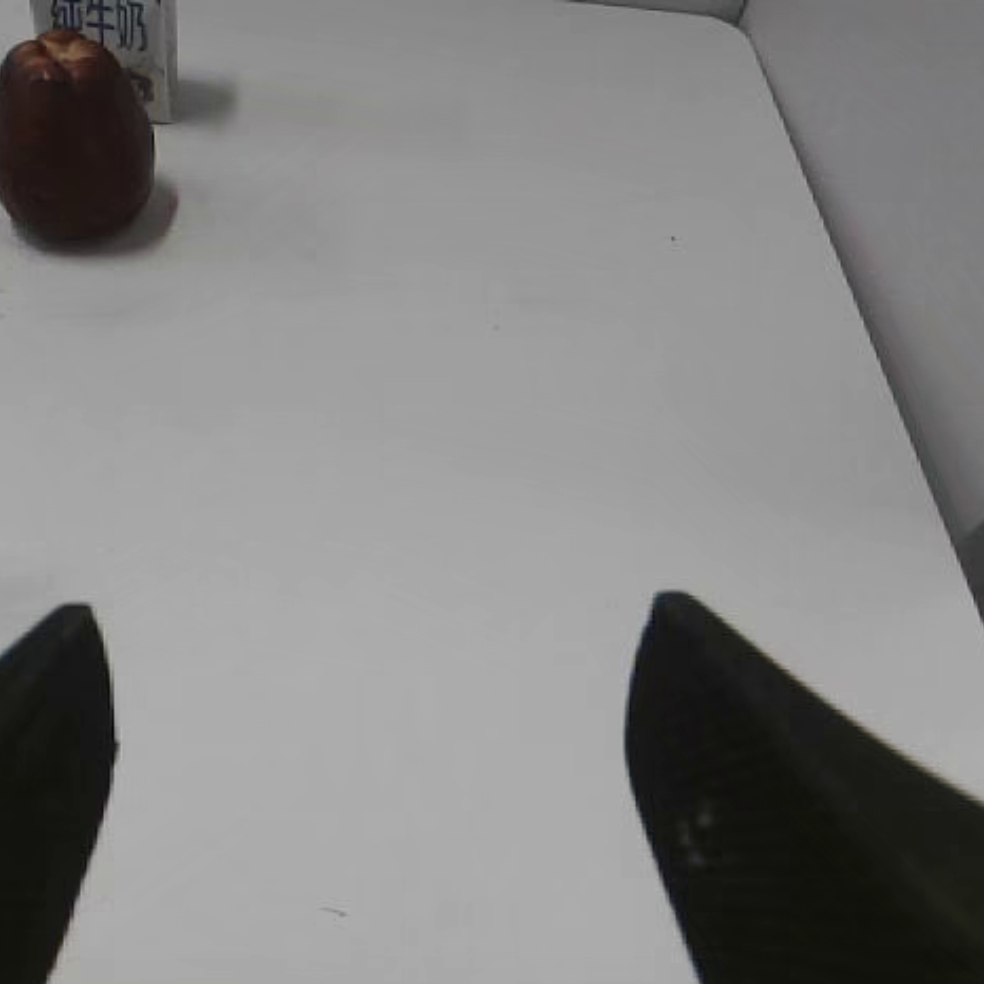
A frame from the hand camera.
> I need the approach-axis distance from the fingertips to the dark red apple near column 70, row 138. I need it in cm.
35.5
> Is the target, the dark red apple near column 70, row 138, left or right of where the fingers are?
left
